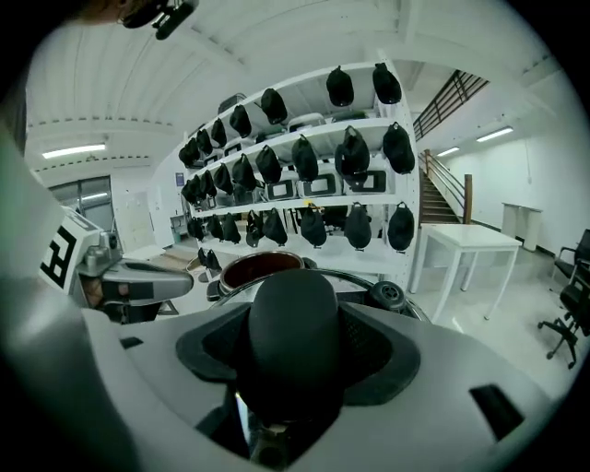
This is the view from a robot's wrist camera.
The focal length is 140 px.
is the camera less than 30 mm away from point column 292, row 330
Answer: No.
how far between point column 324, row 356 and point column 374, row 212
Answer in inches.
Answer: 80.7
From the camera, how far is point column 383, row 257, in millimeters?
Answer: 849
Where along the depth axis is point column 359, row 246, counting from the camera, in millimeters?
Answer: 755
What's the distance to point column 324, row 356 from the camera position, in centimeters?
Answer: 6.6
